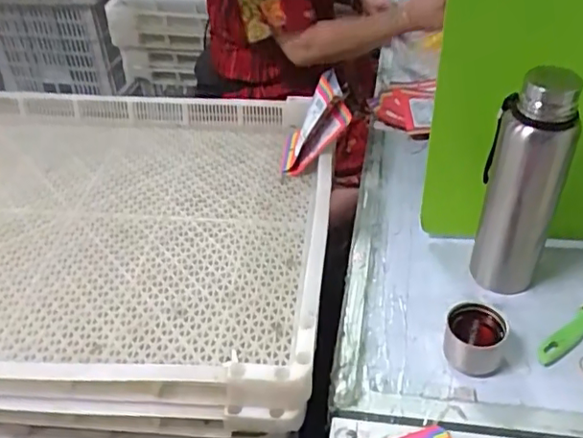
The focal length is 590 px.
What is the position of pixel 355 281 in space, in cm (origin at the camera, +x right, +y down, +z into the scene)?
(7.8, 7.6, 71.9)

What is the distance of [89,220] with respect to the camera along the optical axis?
760 millimetres

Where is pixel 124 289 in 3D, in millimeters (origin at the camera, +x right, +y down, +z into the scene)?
(-188, 80, 680)

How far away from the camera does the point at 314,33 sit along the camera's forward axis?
2.840 feet

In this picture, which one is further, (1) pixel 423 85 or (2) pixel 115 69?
(2) pixel 115 69

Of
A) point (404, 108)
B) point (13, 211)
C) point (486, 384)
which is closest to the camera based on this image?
point (486, 384)

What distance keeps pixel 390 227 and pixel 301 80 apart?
396mm

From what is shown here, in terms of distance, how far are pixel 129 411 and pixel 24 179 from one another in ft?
1.281

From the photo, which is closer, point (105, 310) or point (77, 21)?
point (105, 310)

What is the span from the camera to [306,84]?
1.064 m

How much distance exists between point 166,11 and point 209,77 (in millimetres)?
157

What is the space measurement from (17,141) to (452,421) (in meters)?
0.701

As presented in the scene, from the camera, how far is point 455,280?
69.9 centimetres

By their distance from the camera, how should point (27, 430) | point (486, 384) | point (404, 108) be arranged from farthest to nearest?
point (404, 108) → point (27, 430) → point (486, 384)

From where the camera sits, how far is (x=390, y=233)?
765mm

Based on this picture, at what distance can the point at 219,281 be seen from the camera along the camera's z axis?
693 mm

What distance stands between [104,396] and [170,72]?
93.9 cm

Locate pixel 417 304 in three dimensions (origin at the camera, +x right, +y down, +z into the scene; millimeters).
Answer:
(147, 100, 686)

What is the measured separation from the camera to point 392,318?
671mm

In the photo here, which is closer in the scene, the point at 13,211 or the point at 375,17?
the point at 13,211

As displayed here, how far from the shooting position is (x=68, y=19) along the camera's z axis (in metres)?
1.758

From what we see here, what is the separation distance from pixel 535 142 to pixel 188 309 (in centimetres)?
40.4

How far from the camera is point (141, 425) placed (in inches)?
24.07
